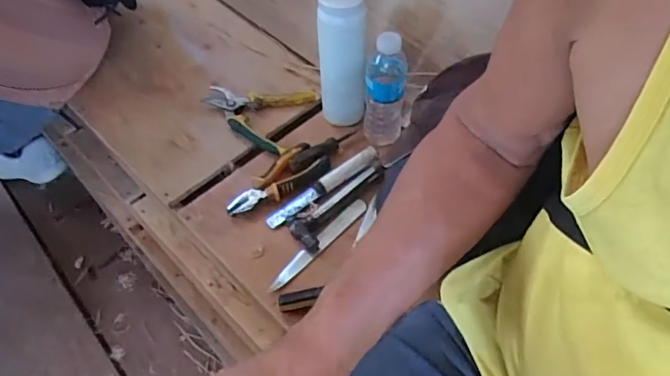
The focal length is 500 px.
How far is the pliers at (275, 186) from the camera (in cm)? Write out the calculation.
Edges: (227, 213), (337, 147)
Actual span across the line of sight ≈ 17.8 cm
Apparent span = √((337 - 227)² + (213 - 147)²) = 128 px
Depth = focal length × actual span / apparent span = 500 × 17.8 / 128 = 69.5 cm
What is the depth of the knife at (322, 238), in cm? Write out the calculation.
Edges: (269, 290), (364, 201)
Actual span across the line of sight ≈ 16.9 cm
Apparent span = √((364 - 269)² + (290 - 201)²) = 130 px
Depth = focal length × actual span / apparent span = 500 × 16.9 / 130 = 65.0 cm
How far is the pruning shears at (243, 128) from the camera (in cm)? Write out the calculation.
Edges: (209, 88), (319, 95)
Actual span across the line of sight ≈ 17.1 cm
Apparent span = √((319 - 209)² + (95 - 88)²) = 110 px
Depth = focal length × actual span / apparent span = 500 × 17.1 / 110 = 77.7 cm
